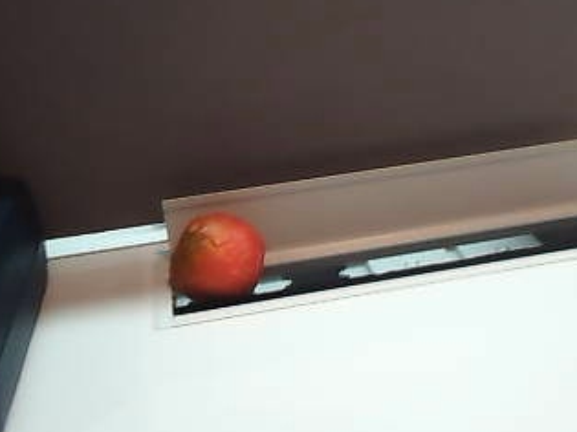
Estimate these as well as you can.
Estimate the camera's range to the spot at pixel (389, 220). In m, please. 0.700
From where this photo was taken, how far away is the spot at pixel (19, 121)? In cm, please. 65.9
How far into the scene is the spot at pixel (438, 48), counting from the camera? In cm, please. 68.6
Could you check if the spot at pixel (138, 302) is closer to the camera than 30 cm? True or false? False
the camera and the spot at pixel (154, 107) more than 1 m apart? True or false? False
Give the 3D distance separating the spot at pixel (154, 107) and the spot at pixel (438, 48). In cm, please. 23.7
